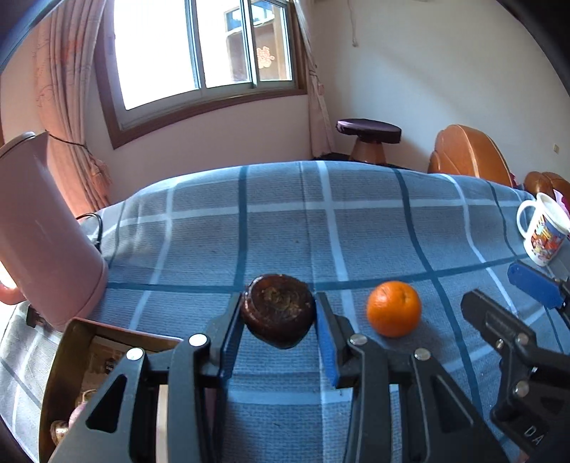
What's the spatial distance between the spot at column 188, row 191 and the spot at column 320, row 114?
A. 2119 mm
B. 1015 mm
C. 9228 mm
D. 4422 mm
A.
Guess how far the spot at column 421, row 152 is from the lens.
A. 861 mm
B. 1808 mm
B.
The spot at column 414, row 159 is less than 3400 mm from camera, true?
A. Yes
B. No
A.
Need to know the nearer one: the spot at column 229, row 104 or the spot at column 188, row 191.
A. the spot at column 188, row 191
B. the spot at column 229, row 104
A.
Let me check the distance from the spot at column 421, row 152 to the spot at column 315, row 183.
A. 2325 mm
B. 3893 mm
A.
